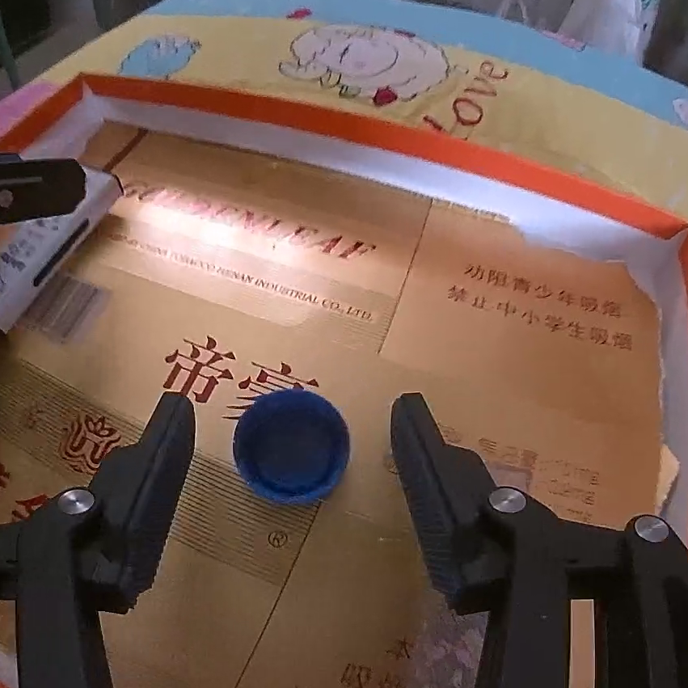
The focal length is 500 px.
Operator: i wonder if the blue bottle cap is wider than 5 centimetres
Robot: no
